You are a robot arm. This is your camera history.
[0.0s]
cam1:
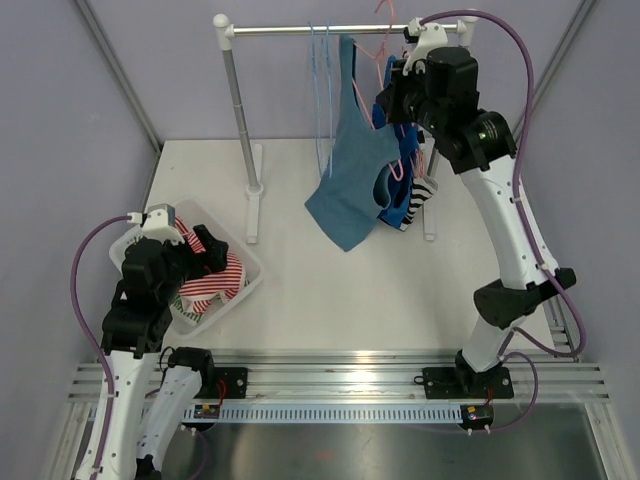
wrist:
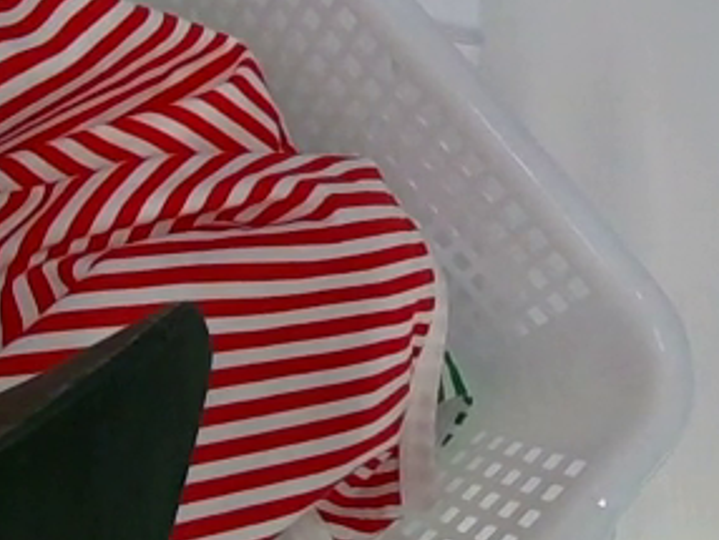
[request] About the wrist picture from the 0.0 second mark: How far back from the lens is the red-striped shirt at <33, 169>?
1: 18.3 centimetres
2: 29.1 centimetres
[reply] 2
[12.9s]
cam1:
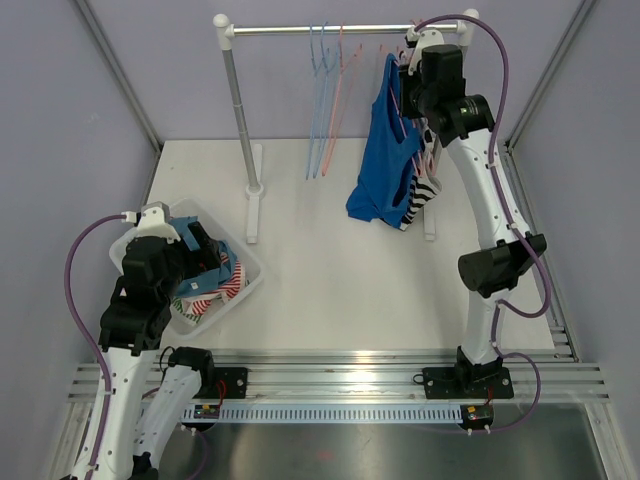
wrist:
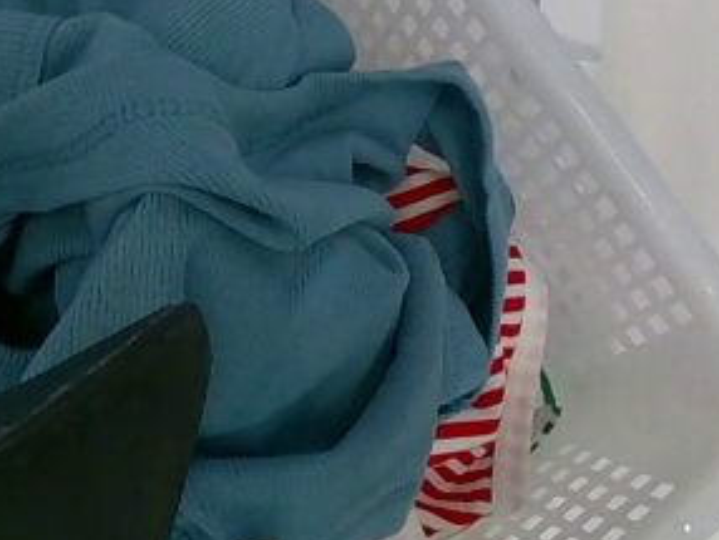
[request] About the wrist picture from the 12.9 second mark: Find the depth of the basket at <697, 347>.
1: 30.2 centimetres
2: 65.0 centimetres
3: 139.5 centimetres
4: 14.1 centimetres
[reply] 1
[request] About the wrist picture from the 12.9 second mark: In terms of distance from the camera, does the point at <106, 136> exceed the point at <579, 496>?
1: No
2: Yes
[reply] 1
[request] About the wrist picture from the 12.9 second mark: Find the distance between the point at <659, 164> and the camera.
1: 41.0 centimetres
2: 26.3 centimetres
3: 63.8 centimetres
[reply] 1
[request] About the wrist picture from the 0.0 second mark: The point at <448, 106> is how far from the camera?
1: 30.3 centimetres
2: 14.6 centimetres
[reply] 1
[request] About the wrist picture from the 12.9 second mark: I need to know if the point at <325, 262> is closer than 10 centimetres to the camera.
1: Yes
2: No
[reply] 2
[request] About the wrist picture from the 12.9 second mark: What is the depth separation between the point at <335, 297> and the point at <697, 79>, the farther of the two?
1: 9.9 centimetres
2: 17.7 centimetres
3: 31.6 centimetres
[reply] 2
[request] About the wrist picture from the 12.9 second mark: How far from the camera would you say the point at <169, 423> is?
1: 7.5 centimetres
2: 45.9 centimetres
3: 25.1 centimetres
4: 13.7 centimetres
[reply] 4
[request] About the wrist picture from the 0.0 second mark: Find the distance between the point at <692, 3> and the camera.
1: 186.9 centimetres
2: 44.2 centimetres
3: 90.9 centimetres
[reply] 2
